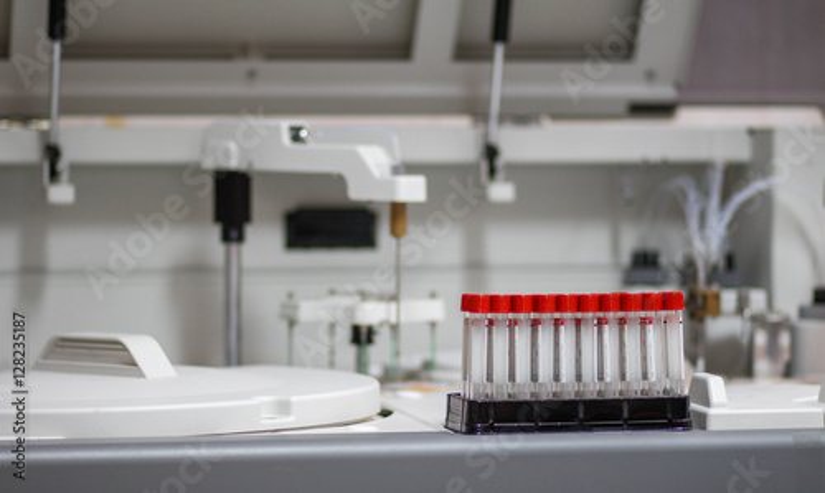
Where along the depth axis is the blood collection tube seen at (x=518, y=347), counting from the camera (m)?
Answer:
1.041 meters
How wide does the clear glass tube seen at (x=629, y=353) measure (m)?
Answer:
0.015 meters
How wide is the blood collection tube seen at (x=518, y=347) where the fingers would close on it (m)?
Answer:
0.015 meters
The blood collection tube seen at (x=518, y=347) from the clear glass tube seen at (x=629, y=353), distance (m)?
Answer:
0.086 meters
how big is the clear glass tube seen at (x=629, y=353) lengthwise
Give it in m.
Answer:
0.074 meters
Actual length of the black base of rack seen at (x=566, y=414), please. Give it in m.
Answer:
0.179 meters
